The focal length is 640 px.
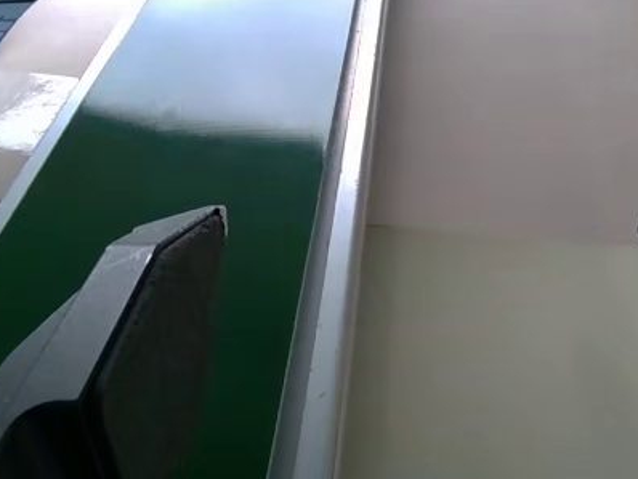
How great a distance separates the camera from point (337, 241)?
147 mm

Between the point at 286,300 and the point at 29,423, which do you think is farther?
the point at 286,300

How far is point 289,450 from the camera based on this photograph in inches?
4.63

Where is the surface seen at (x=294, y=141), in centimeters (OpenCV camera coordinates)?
(-0.6, -2.6, 16.9)

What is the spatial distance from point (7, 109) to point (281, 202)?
20.3 cm

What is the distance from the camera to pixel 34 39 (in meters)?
0.342

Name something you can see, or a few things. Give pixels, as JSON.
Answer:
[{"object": "green conveyor", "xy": [244, 119]}]

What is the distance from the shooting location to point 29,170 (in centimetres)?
17.2

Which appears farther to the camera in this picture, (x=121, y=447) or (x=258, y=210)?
(x=258, y=210)

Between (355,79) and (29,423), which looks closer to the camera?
(29,423)

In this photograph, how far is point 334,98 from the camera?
0.178 metres

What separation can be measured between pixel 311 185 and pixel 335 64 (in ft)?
0.163

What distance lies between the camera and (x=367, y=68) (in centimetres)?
18.6

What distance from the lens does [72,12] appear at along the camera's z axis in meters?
0.355

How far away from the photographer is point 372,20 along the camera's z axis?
7.95 inches

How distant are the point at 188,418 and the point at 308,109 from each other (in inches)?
4.35

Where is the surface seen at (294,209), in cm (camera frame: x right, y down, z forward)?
(-0.6, -0.7, 15.4)

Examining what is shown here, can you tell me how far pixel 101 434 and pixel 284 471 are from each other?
5.7 cm
